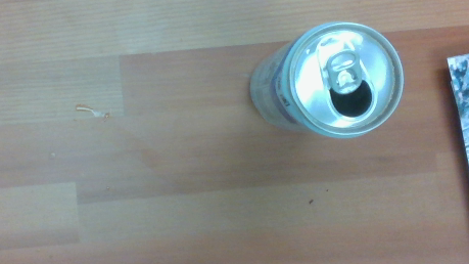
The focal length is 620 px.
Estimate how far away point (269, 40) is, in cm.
43.1
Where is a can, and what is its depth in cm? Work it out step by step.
Location: (332, 82)
Edge pixels: (326, 24), (326, 135)
Size in the image = 135 - 24 = 111 px
Real size ~ 5.3 cm
Distance = focal length * real size / size in the image = 620 * 5.3 / 111 = 29.6 cm
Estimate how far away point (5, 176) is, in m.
0.428
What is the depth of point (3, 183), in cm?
42.8
